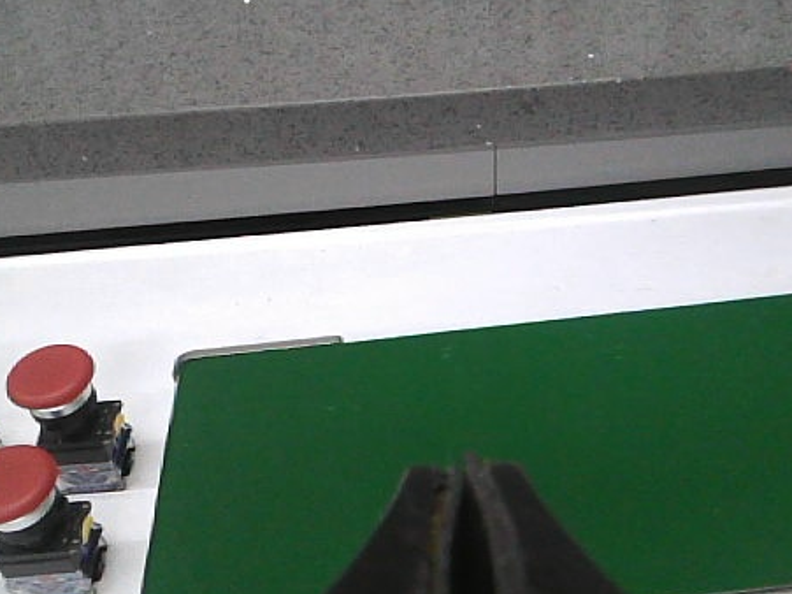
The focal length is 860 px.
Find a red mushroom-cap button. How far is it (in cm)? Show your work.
Pixel: (51, 375)
Edge pixels: (7, 376), (92, 376)
Size in pixels = 92 - 7 = 85 px
Actual size ≈ 3.7 cm
Distance = focal length × actual size / size in pixels = 860 × 3.7 / 85 = 37.4 cm
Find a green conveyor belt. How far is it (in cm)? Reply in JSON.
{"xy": [722, 449], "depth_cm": 35.7}
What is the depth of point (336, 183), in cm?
57.0
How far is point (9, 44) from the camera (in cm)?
58.8
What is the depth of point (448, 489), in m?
0.104
